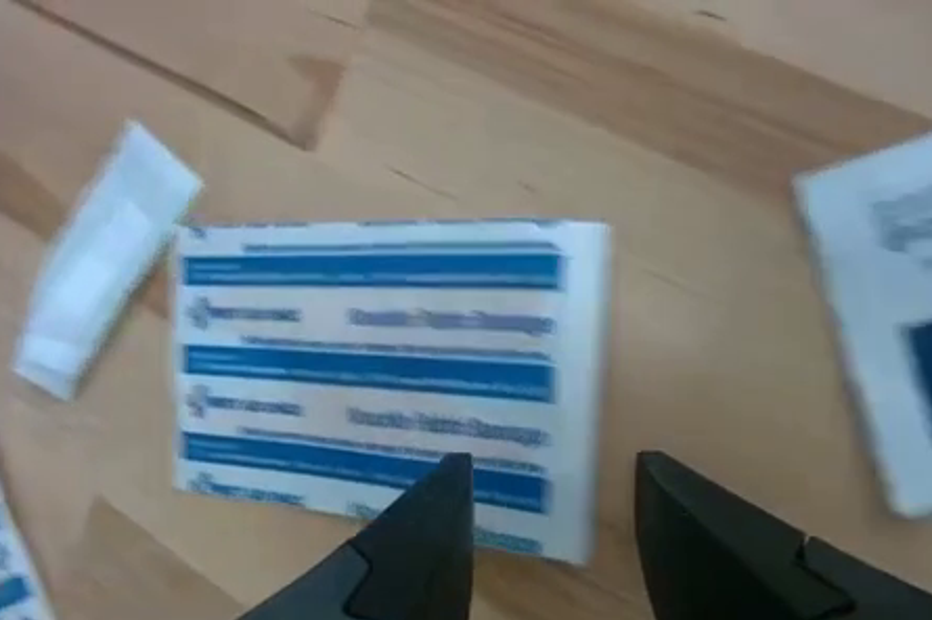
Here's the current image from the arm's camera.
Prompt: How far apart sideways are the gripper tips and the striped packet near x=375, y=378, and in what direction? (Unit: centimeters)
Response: It's 3.3 cm to the left.

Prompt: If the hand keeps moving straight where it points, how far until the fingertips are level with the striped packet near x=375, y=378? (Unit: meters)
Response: The striped packet near x=375, y=378: 0.020 m.

